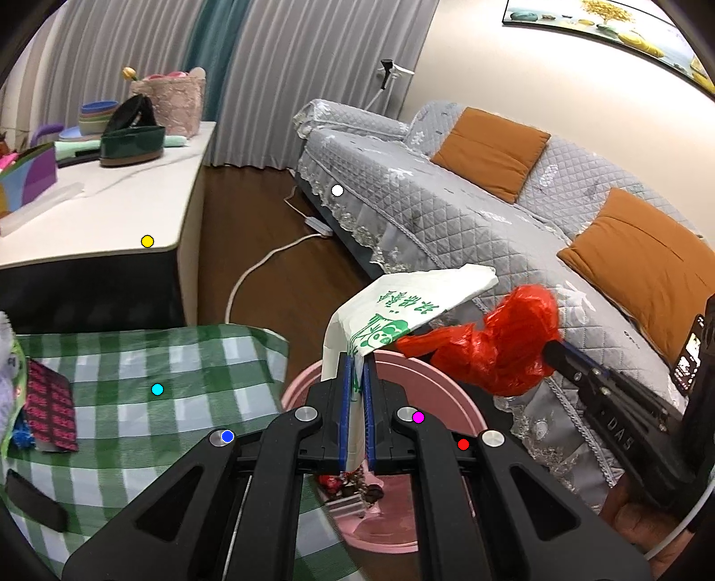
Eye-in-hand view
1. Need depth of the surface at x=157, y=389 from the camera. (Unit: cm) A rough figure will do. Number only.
18
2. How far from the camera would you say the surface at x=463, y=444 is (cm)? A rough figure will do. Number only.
7
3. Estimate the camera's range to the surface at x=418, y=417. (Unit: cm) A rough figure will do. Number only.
8
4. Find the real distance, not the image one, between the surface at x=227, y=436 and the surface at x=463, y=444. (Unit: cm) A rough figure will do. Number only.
7
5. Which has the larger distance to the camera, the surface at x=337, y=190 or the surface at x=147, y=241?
surface at x=337, y=190
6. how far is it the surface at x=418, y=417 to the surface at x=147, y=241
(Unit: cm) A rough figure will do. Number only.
24
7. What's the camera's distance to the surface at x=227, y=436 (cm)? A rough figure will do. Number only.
6
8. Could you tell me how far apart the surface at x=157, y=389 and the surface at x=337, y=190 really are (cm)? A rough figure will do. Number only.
101
